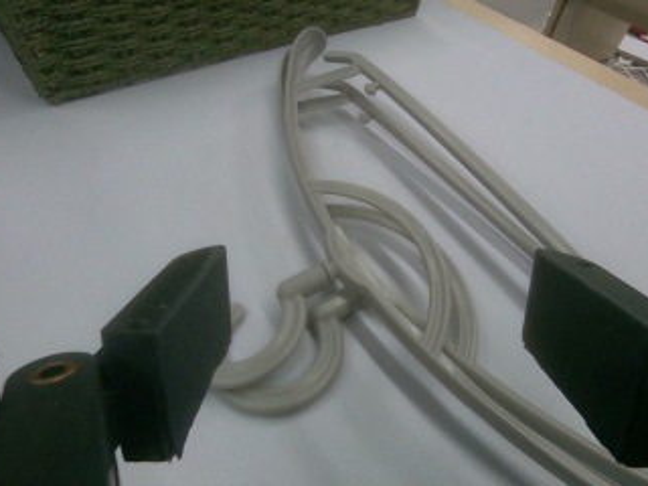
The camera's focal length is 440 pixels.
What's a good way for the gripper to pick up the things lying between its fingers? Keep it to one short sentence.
Close gently around the thin bars of just one hanger, since the two overlap and could snag.

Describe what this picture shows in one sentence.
Two grey plastic clothes hangers lie together on a white tabletop in front of a green woven basket, with the dark fingers of a gripper on either side.

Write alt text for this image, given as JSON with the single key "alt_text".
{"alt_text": "Grey plastic clothes hangers on a white table between two dark gripper fingers, with a green woven basket behind them"}

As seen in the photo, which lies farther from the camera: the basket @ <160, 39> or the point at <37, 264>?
basket @ <160, 39>

